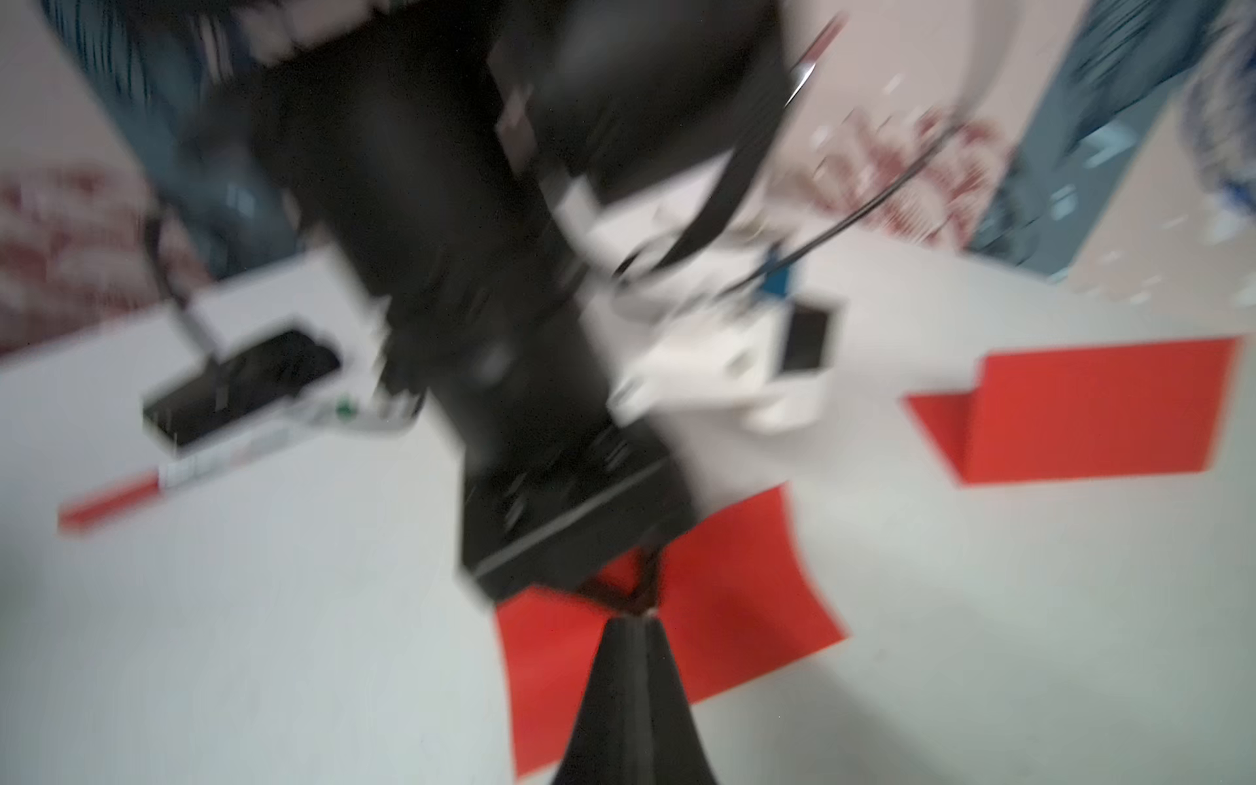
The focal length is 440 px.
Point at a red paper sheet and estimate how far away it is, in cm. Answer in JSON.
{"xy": [1109, 410], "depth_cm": 24.2}
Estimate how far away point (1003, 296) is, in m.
0.394
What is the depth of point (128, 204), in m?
0.409
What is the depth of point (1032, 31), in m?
0.391
